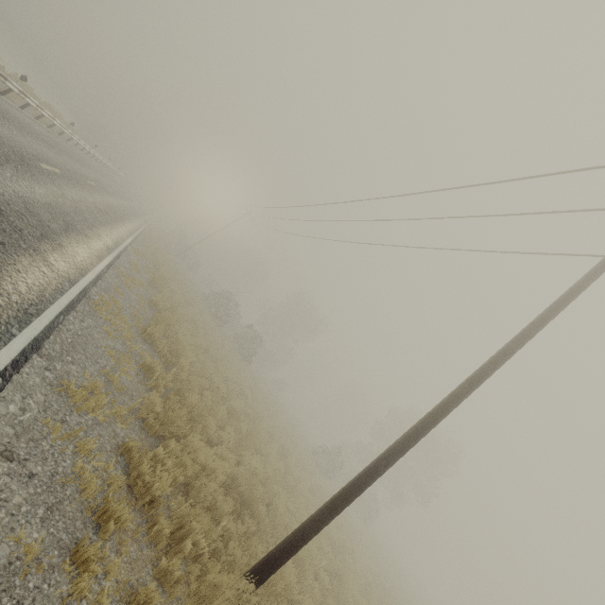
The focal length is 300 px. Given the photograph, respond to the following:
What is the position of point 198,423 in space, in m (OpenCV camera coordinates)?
(-2.66, 3.07, 7.71)

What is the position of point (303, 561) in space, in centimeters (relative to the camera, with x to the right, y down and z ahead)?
(4, 661, 773)

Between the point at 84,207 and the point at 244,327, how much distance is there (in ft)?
103

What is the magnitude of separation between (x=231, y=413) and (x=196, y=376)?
7.55 feet

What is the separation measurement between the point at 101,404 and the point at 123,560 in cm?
246

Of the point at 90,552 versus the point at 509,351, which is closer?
the point at 90,552

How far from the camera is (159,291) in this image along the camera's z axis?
1586 cm

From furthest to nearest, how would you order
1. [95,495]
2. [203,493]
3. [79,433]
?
[203,493] → [79,433] → [95,495]

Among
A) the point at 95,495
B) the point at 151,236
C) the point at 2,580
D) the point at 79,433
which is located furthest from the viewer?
the point at 151,236

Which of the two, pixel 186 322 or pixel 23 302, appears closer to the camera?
pixel 23 302

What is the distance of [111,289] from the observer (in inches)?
375

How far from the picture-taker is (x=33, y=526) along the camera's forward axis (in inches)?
116

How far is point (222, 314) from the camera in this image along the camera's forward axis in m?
30.8

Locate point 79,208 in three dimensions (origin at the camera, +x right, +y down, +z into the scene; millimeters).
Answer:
(-8538, -3607, 11602)

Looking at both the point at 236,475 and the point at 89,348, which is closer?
the point at 89,348

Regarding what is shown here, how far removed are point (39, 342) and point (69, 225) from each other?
6212mm

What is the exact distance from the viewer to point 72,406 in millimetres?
4516

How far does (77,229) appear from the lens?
9.64 meters

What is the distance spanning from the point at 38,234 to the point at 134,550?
6.69 meters
